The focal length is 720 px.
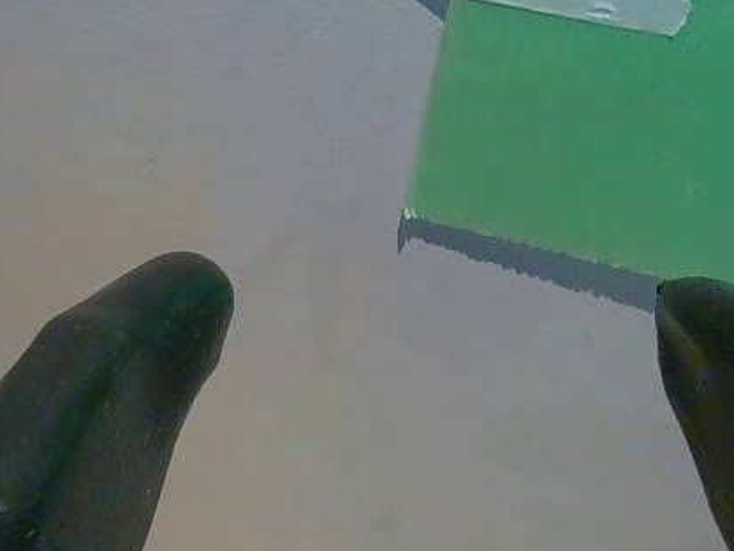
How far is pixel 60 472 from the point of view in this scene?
0.062 meters

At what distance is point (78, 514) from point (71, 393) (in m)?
0.011

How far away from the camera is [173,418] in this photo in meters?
0.086

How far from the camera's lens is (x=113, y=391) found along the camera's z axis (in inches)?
2.73

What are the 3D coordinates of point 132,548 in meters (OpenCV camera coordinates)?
(-0.025, 0.029, 0.079)

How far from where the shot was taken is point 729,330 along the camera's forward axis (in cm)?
8.5

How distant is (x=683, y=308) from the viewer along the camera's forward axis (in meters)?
0.097

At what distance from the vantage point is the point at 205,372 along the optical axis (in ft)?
0.312

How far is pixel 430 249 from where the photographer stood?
11.73 inches

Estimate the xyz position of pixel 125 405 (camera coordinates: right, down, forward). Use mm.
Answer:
(-24, 13, 72)

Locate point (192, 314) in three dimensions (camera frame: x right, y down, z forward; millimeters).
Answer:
(-22, 5, 90)

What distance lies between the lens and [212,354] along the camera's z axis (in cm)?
9.8

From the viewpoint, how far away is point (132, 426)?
7.4 centimetres
